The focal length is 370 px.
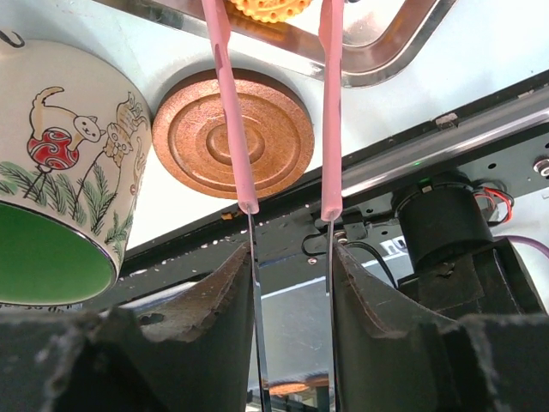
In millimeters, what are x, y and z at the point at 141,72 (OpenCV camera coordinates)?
(-79, -79, 222)

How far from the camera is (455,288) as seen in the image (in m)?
0.216

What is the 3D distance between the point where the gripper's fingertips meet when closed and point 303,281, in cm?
28.1

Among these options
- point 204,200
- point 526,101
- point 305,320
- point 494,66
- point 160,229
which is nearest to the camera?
point 494,66

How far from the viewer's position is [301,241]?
356 millimetres

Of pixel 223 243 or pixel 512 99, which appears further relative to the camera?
pixel 223 243

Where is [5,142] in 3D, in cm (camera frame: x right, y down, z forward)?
(-11.0, -2.6, 15.6)

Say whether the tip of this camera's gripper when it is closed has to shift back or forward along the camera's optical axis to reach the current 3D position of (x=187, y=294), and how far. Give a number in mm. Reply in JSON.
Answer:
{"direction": "back", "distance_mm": 52}

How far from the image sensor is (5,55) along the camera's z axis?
190 millimetres

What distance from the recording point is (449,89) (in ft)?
0.773

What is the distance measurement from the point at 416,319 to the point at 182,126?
0.668ft

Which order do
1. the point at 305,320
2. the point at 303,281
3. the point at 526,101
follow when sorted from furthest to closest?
the point at 305,320 → the point at 303,281 → the point at 526,101

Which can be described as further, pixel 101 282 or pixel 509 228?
pixel 509 228

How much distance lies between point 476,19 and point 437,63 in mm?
31

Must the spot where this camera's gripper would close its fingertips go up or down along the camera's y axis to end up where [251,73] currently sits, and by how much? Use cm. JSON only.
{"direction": "up", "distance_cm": 9.7}

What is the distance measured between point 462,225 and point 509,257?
0.040 m

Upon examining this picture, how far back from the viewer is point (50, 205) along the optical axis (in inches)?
6.01

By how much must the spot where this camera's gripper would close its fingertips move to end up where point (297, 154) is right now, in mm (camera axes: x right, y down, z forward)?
(9, -55, 112)

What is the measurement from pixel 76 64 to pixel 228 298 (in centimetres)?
17.5

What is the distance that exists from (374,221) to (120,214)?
0.719 feet

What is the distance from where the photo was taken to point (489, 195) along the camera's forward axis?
30.2 cm

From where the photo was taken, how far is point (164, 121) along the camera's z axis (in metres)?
0.237

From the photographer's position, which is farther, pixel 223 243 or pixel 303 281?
pixel 303 281

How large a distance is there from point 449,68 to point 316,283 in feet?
0.914

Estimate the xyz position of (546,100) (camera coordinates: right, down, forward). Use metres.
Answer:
(0.191, -0.074, 0.247)

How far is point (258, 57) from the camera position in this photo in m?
0.206

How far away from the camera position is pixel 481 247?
9.75 inches
